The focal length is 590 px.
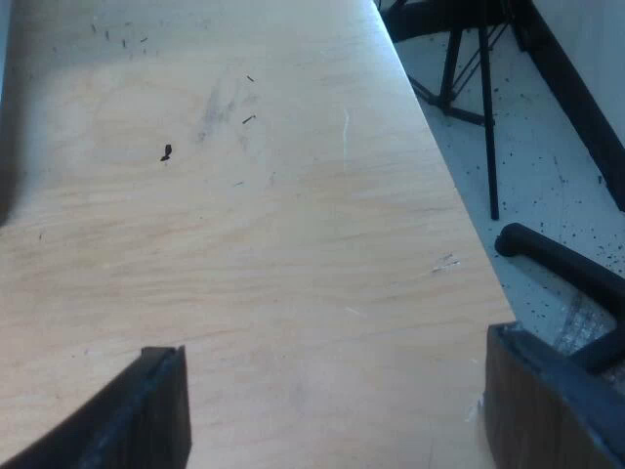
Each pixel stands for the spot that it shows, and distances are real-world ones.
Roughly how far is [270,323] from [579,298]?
0.966 metres

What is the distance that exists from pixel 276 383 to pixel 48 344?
11.9cm

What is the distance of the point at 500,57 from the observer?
1511 mm

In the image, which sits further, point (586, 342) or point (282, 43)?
point (586, 342)

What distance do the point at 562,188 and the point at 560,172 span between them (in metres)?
0.043

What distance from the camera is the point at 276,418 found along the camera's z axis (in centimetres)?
27.8

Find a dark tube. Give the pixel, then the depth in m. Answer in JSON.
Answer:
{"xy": [562, 259], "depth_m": 1.110}

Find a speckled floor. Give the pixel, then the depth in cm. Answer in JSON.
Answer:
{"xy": [547, 166], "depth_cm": 131.8}

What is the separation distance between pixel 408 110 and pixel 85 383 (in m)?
0.245

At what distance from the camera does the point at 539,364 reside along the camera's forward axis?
0.321ft

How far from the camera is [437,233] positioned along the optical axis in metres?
0.329

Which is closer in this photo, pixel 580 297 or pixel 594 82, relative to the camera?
pixel 580 297

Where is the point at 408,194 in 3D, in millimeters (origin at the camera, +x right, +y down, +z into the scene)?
(50, -29, 344)

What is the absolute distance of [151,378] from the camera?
0.095 meters

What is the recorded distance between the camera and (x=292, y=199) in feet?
1.136

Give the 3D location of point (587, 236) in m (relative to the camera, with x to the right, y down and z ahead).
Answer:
(0.537, -0.017, 1.215)

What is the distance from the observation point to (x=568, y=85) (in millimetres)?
1370

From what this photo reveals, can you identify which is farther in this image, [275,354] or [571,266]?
[571,266]

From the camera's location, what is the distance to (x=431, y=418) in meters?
0.274
